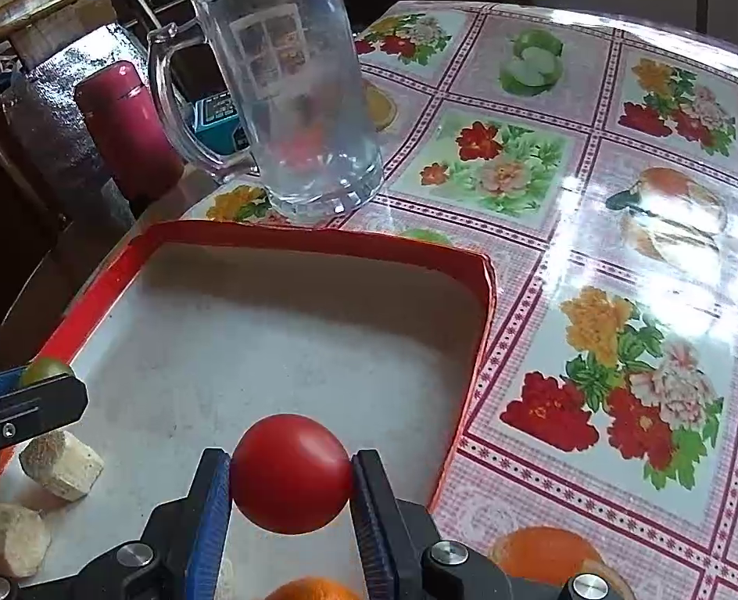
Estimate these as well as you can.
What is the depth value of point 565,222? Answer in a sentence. Point 565,222 appears at a camera distance of 0.260 m.
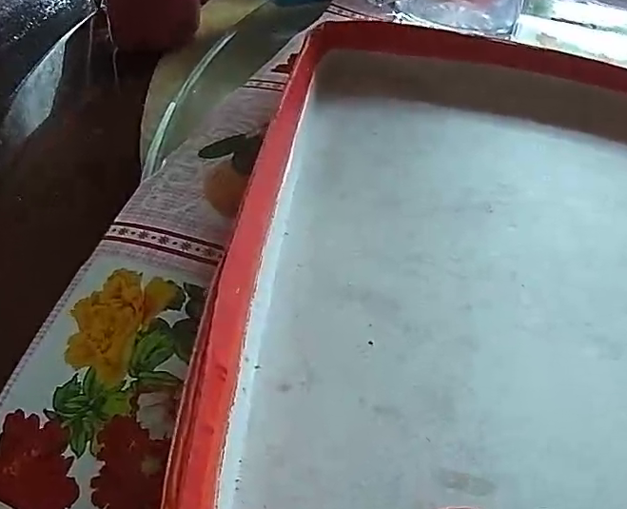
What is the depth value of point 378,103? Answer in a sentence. Point 378,103 appears at a camera distance of 0.280 m.
